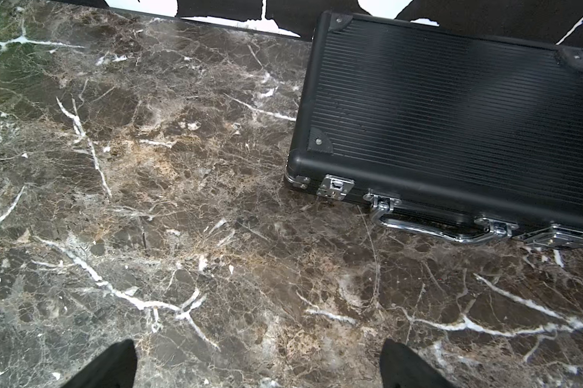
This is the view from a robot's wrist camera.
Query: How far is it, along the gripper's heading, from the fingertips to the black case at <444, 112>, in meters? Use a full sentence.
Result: Counting only the direction the gripper points, the black case at <444, 112> is ahead of the jaw tips by 0.206 meters.
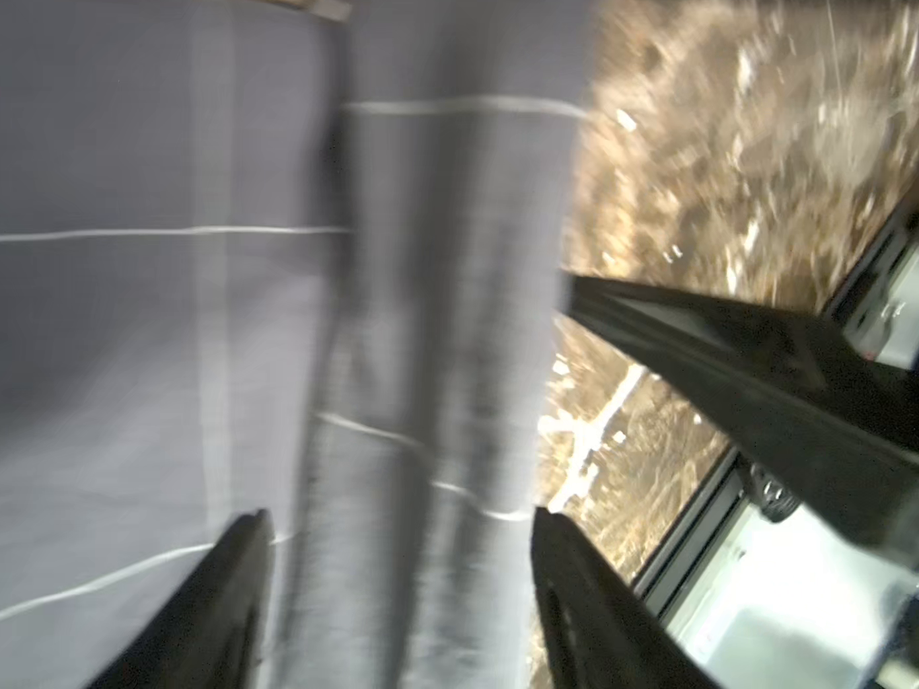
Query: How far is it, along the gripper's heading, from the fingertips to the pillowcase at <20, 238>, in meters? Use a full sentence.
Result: Counting only the direction the gripper points, the pillowcase at <20, 238> is ahead of the jaw tips by 0.043 meters.
